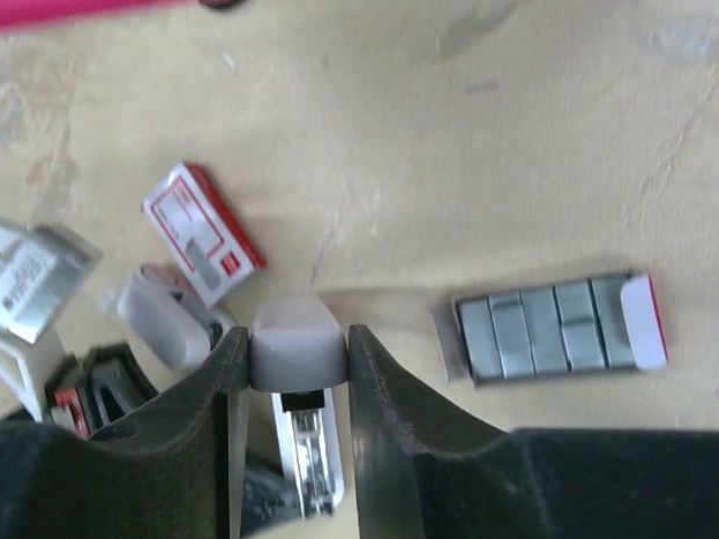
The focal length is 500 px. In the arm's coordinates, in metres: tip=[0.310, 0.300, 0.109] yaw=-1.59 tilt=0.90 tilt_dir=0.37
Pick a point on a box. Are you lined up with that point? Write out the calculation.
Box: pixel (212, 248)
Spot straight below the gripper: (392, 300)
Error right in the picture: about -0.089 m
Error up in the picture: about 0.025 m
Picture right, in the arm's axes = (cos(yaw), sin(yaw)) = (cos(-1.59), sin(-1.59)) = (-0.019, -1.000)
Picture up, in the arm's axes = (-sin(yaw), cos(yaw)) = (1.000, -0.019)
Move = error right * picture right + error up * picture up = -0.089 * (-0.019, -1.000) + 0.025 * (1.000, -0.019) = (0.027, 0.089) m
Goal = tip + move = (0.310, 0.300) + (0.027, 0.089) = (0.337, 0.389) m
Length of the move = sqrt(0.027^2 + 0.089^2) = 0.093 m
Lined up (within 0.02 m)? 0.093 >= 0.02, so no
